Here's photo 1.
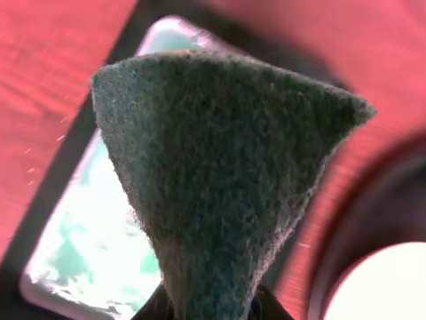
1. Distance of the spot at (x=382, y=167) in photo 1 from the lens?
27.8 cm.
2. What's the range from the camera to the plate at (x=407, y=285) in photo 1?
26.8 cm.
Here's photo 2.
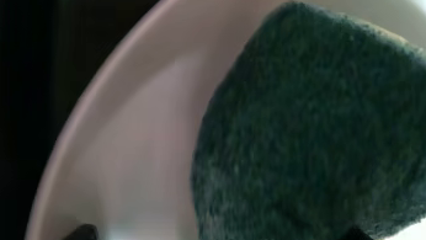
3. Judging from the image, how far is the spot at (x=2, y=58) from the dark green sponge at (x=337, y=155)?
8.3 cm.
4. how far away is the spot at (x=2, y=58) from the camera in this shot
9.6 cm.
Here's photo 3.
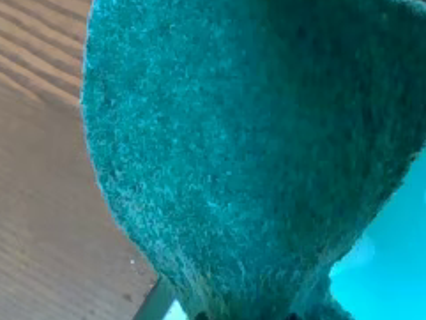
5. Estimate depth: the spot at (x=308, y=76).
8.2 cm.
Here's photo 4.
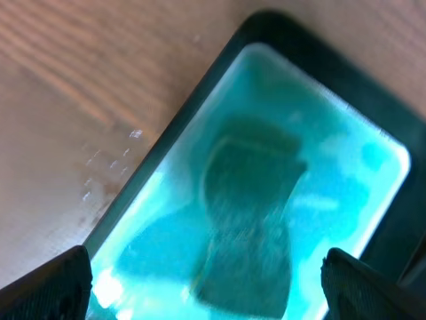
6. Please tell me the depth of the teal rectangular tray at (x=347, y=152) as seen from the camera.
23.6 cm.
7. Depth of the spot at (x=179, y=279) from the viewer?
21.3 cm.
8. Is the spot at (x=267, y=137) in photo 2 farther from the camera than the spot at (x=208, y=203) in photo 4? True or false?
False.
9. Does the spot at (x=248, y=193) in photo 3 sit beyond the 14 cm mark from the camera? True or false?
False.
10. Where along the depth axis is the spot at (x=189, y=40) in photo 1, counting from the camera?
24.7 cm.
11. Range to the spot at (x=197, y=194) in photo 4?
21.8 cm.
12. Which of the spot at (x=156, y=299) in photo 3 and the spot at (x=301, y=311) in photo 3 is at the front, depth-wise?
The spot at (x=301, y=311) in photo 3.
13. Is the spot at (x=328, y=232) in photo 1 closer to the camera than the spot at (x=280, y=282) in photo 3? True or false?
False.
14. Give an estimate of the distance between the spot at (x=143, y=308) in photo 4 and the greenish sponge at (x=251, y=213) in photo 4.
10.7 cm.
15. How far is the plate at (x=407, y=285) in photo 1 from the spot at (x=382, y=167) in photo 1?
11.2 cm.
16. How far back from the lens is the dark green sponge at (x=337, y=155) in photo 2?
9.2 cm.
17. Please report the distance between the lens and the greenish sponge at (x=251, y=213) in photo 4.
19.3 cm.
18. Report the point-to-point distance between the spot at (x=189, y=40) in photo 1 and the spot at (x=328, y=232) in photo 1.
21.4 cm.
